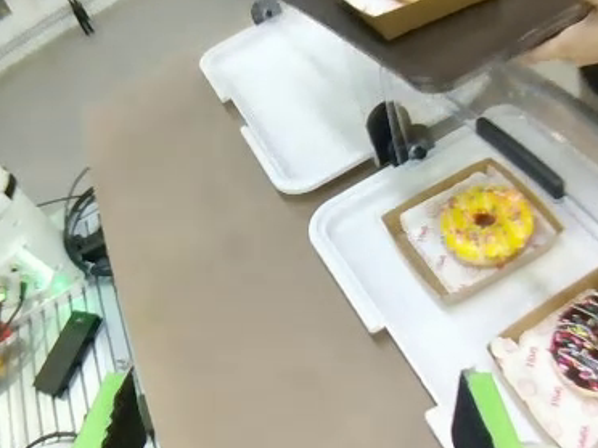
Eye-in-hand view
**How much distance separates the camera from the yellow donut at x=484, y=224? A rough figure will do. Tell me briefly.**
About 564 mm.

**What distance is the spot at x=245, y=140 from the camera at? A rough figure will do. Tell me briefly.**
The camera is 834 mm from the spot at x=245, y=140.

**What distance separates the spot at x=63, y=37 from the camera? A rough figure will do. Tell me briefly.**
Somewhere near 4071 mm.

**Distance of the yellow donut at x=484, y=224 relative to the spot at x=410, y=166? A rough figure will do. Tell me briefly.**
Roughly 127 mm in a straight line.

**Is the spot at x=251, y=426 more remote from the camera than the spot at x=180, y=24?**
No

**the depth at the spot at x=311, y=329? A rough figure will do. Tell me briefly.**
588 mm.

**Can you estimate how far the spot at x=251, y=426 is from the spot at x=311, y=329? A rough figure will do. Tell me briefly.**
It's about 116 mm.

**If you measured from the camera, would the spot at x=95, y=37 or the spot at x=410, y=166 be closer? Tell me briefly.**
Pretty sure it's the spot at x=410, y=166.

